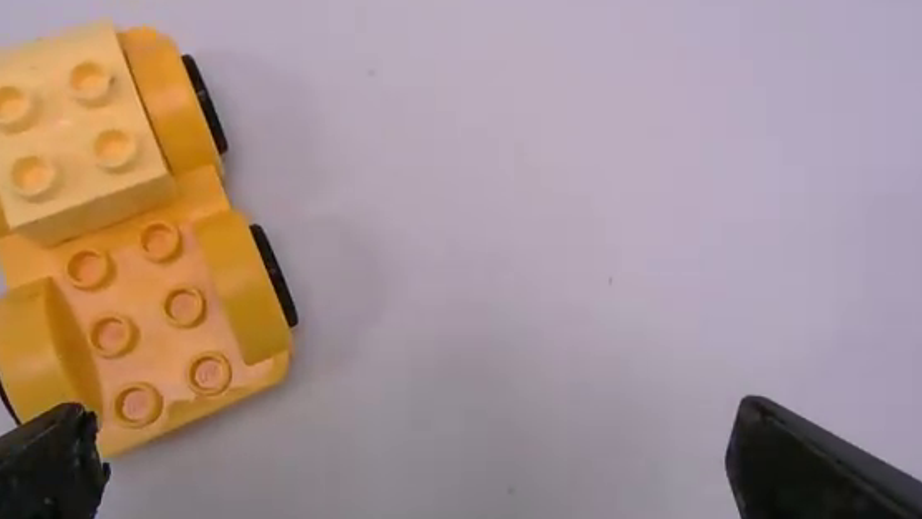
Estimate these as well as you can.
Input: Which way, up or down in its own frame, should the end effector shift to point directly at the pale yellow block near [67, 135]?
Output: Up.
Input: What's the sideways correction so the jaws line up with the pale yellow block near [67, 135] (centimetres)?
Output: Left 7.1 cm.
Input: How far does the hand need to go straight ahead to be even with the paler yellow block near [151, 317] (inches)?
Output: 1.8 in.
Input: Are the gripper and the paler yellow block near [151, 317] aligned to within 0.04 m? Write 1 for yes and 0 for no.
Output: 0
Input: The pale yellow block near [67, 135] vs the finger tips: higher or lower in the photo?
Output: Higher.
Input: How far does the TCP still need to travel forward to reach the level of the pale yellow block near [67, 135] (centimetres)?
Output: 5.5 cm.
